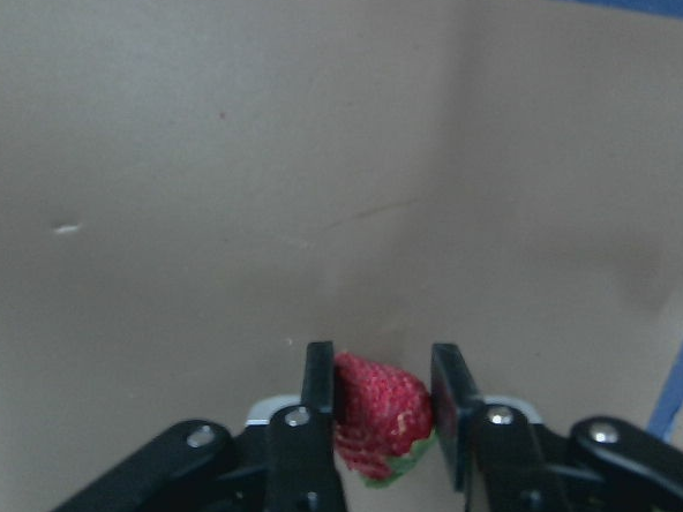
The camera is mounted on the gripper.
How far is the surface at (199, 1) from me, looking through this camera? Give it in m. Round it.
0.12 metres
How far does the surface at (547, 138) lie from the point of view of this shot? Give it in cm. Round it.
14 centimetres
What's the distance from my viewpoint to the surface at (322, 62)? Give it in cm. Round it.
13 centimetres
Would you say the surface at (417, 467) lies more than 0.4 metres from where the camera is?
No
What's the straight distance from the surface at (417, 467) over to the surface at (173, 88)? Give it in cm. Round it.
14 centimetres
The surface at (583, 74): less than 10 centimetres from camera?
No
